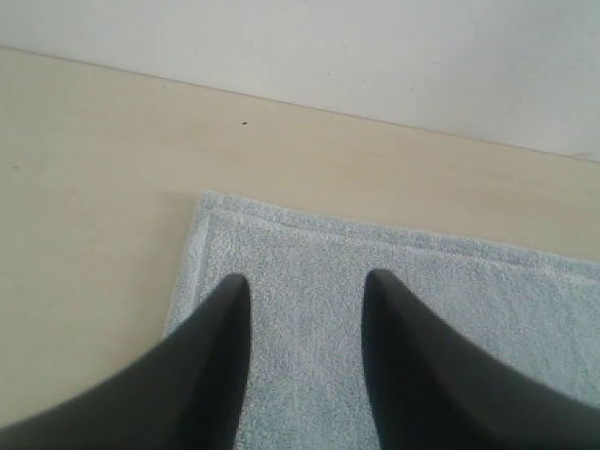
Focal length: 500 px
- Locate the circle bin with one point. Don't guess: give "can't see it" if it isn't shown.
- can't see it
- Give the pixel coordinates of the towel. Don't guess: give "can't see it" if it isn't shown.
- (x=483, y=299)
